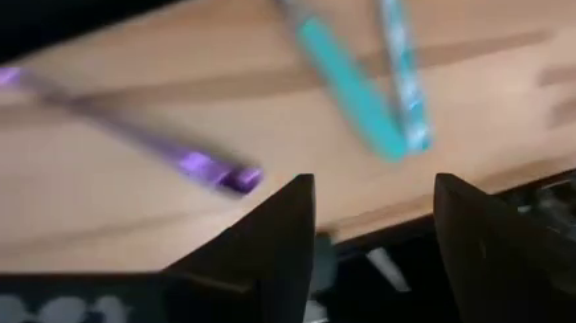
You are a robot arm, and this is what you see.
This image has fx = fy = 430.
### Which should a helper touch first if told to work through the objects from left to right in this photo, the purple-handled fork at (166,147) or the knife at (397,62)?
the purple-handled fork

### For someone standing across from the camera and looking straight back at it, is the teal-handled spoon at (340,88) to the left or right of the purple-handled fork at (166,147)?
left

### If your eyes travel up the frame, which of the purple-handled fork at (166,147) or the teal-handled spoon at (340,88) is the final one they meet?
the teal-handled spoon

